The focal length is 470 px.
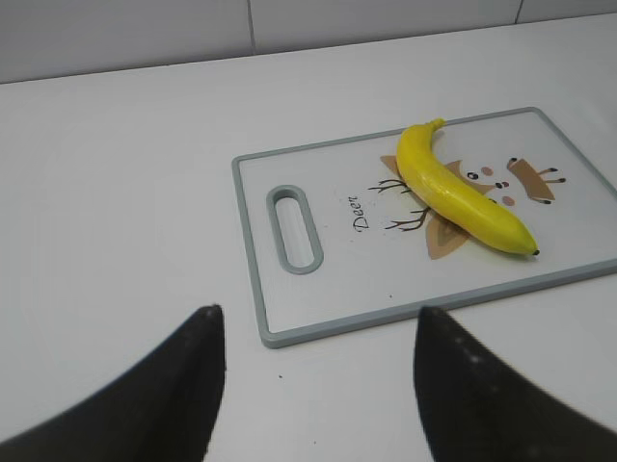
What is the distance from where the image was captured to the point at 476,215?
0.418m

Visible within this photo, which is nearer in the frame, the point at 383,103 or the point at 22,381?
the point at 22,381

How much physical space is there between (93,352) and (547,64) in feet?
2.089

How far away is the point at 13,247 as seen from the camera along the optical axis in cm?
45.0

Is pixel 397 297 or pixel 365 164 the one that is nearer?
pixel 397 297

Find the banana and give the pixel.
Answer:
(460,191)

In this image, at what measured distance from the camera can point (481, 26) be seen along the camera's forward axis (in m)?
0.714

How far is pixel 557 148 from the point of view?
520mm

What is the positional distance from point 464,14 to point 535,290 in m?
0.459

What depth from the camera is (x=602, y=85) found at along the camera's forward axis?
23.84 inches

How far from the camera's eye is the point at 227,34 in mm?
649

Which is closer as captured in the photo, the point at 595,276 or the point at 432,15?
the point at 595,276

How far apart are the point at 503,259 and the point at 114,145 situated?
0.433 metres

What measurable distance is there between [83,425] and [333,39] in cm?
68.2

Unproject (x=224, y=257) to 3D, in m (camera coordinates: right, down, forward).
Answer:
(-0.081, 0.038, 0.438)

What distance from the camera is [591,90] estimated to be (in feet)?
1.962

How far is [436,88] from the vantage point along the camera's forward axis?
60.9 centimetres

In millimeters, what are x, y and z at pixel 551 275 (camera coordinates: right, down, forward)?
(208, 52, 413)
